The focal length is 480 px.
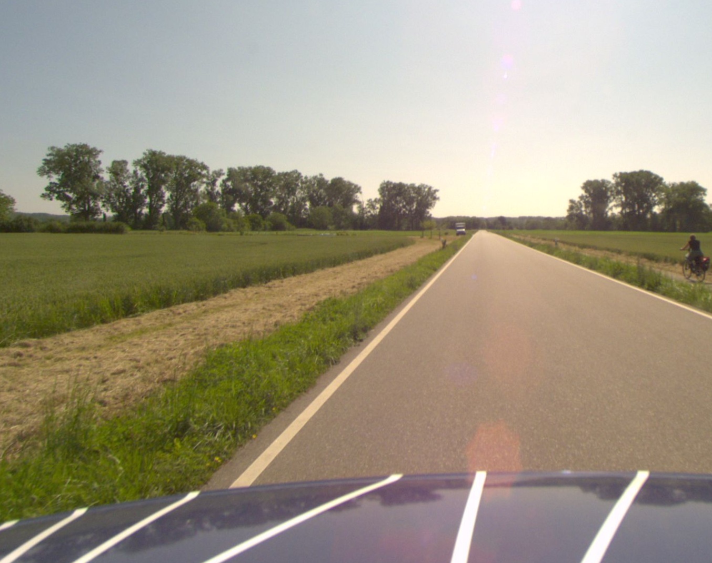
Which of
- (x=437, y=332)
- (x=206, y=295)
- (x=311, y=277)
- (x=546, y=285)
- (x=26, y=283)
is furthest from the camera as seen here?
(x=311, y=277)

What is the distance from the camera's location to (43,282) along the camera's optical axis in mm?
19359

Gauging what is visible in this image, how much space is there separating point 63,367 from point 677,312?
10.7 m

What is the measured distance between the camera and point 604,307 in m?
9.17

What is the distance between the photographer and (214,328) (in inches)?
444

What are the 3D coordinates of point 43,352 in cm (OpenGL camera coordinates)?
(-509, -113, -1017)

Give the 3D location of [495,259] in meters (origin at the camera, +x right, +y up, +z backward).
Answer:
(7.15, 1.03, -23.28)

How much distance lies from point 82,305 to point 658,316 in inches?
470

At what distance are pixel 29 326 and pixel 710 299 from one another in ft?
43.0

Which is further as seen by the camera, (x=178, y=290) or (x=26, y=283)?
(x=26, y=283)

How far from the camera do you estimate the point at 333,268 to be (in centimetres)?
2596

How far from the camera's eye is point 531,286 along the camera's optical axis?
41.4ft

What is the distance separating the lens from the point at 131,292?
14622 millimetres

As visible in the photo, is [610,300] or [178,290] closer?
[610,300]

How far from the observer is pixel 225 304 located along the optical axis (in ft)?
50.2

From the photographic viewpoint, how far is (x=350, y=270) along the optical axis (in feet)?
84.2

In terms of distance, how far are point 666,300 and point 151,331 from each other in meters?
11.4

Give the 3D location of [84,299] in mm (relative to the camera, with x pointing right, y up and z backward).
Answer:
(-5638, -296, -12638)

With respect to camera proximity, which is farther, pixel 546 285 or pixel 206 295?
pixel 206 295

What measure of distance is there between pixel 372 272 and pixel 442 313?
43.9ft

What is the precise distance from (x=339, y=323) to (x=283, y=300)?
7.00m

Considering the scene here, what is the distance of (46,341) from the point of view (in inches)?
424

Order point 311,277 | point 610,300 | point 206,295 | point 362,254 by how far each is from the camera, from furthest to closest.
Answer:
point 362,254
point 311,277
point 206,295
point 610,300
